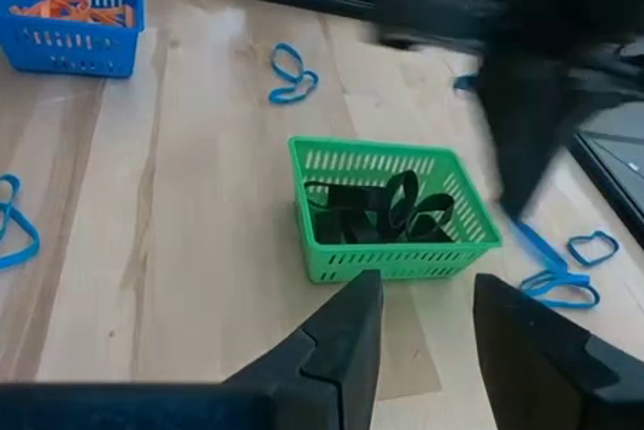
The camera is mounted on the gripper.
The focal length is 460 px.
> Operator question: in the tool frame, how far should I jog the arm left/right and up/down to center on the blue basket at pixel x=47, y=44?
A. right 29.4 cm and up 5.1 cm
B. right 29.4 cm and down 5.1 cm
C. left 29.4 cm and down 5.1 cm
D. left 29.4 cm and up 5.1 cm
D
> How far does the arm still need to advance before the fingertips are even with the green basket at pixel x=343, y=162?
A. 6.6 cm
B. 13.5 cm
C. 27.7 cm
C
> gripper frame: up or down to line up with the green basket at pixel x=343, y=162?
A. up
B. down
B
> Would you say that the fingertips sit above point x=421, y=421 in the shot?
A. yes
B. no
A
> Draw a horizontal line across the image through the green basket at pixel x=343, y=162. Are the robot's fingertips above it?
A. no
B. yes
A
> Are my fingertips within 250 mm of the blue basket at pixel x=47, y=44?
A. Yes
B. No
B
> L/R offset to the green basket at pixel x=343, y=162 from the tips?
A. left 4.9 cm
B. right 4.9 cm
A
